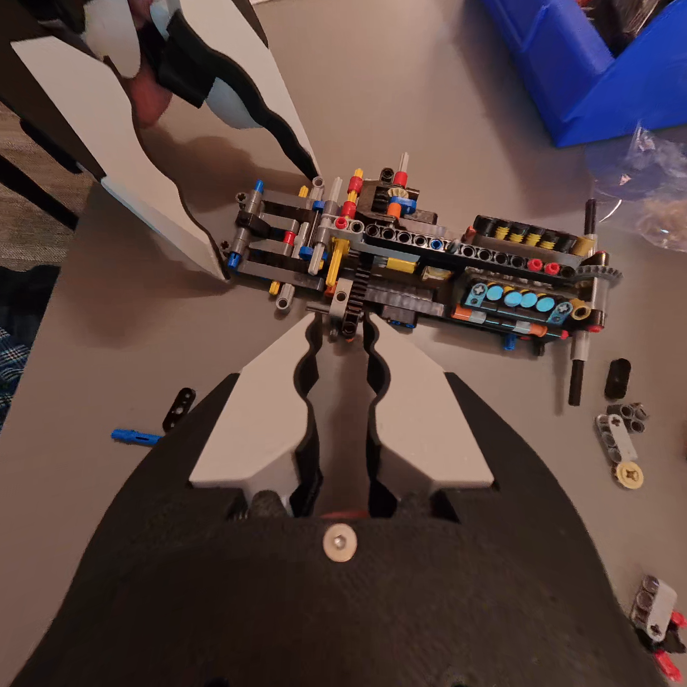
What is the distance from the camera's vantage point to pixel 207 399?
8.3 centimetres

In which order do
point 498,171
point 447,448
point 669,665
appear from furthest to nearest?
point 498,171 → point 669,665 → point 447,448

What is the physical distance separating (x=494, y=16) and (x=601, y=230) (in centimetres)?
18.0

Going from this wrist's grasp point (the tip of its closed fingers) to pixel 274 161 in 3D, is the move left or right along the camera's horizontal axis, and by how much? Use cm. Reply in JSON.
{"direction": "left", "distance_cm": 4.8}

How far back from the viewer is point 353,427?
15.3 cm

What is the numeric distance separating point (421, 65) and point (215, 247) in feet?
0.714

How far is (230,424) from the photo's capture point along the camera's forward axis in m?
0.075

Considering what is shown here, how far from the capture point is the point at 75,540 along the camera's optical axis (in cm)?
13.7

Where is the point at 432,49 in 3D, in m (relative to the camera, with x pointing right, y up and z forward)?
(0.070, 0.230, 0.225)

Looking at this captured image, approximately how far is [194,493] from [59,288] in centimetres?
18.7

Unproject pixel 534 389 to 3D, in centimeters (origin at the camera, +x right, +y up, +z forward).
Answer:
(10.5, -2.5, 15.8)

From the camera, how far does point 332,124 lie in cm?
20.6

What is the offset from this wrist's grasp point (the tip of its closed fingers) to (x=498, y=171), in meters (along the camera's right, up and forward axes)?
(0.105, 0.102, 0.044)

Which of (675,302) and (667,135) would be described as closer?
(675,302)

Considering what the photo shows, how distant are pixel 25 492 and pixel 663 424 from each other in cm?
32.9

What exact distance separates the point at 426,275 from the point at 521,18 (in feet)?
0.611

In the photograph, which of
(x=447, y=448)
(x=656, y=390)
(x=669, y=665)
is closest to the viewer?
(x=447, y=448)

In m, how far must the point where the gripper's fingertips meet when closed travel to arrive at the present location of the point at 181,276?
0.104

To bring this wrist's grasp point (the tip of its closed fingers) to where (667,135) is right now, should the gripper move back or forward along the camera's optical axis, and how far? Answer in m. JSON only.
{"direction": "forward", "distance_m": 0.050}

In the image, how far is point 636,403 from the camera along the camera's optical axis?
15.3 centimetres

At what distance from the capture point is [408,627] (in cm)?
4.1

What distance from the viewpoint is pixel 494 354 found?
0.163 m

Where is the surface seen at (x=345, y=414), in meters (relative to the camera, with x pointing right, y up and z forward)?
(0.001, -0.038, 0.154)

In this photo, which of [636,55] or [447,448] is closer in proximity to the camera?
[447,448]

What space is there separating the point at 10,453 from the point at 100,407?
0.151 feet

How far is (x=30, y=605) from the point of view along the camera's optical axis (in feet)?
0.427
